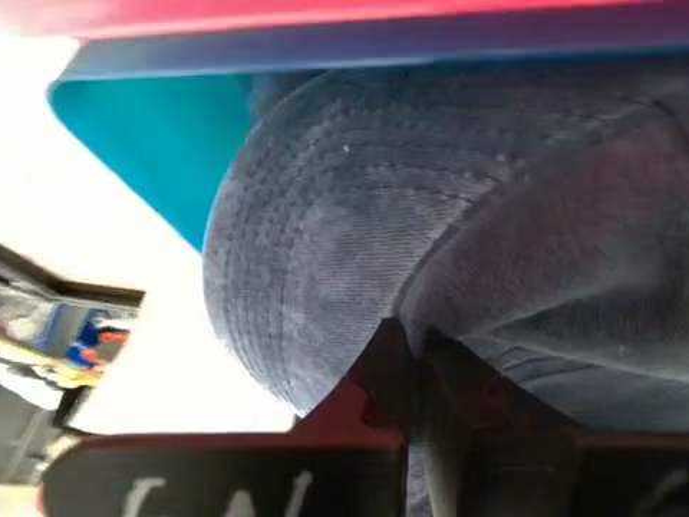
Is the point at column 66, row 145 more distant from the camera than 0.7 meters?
Nope.
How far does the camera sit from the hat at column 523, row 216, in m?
0.093
